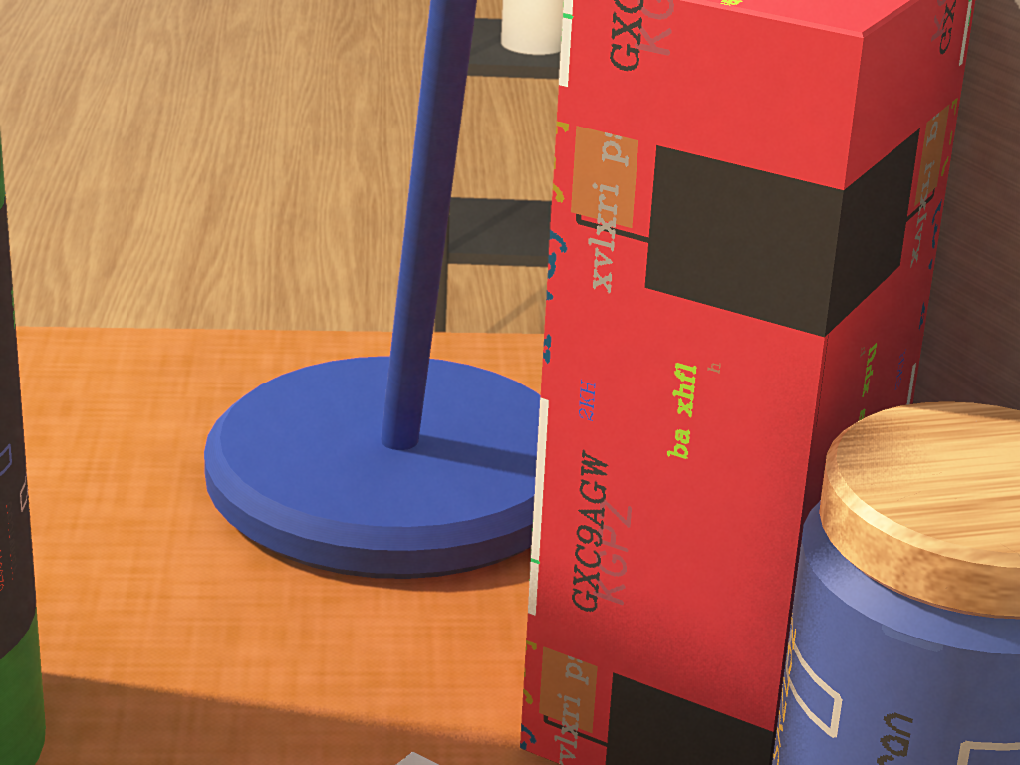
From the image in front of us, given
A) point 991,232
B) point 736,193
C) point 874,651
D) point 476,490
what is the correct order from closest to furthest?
point 874,651 → point 736,193 → point 991,232 → point 476,490

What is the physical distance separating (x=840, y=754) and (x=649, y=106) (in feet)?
0.468

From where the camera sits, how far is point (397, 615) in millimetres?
582

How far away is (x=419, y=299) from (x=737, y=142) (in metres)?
0.178

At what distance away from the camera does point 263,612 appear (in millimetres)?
580

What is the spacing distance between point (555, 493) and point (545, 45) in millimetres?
1808

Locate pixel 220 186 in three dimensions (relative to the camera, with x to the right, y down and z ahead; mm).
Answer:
(-442, -299, 3094)

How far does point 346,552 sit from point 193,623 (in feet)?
0.159

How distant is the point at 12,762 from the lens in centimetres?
50.2

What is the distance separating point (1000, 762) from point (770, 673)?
0.269 ft

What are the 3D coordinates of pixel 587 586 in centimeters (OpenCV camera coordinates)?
(1.9, 5.0, 49.6)

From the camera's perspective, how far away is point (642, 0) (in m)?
0.426

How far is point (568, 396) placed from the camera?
47.6 cm

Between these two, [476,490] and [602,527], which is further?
[476,490]

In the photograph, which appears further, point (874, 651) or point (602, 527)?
point (602, 527)

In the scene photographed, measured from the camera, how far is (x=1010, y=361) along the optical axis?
48.4 centimetres

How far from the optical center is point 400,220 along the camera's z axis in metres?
3.009

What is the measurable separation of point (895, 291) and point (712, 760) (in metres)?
0.123

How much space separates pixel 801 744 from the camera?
0.430 meters

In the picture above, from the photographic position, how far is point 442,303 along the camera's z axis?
234.2cm

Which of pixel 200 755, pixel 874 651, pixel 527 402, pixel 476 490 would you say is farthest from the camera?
pixel 527 402

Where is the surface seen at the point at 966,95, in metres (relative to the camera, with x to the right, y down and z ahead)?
(0.108, -0.068, 0.478)

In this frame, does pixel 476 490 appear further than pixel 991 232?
Yes
